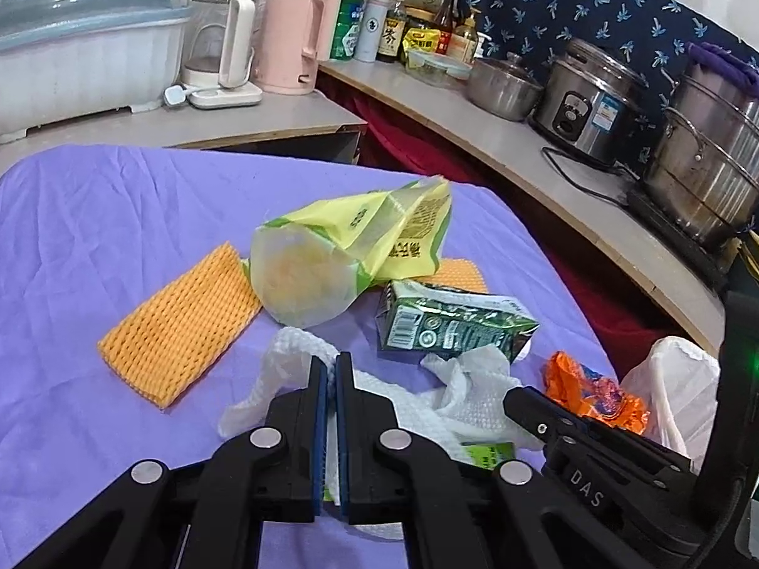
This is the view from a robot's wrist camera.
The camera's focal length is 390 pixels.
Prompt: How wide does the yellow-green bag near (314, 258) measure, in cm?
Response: 5.2 centimetres.

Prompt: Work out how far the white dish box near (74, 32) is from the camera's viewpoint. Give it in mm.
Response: 391 millimetres.

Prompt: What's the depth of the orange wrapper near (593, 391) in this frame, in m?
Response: 0.277 metres.

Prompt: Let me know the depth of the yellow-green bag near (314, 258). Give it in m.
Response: 0.218 metres.

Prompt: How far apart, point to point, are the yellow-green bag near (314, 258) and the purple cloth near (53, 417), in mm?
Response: 193 millimetres.

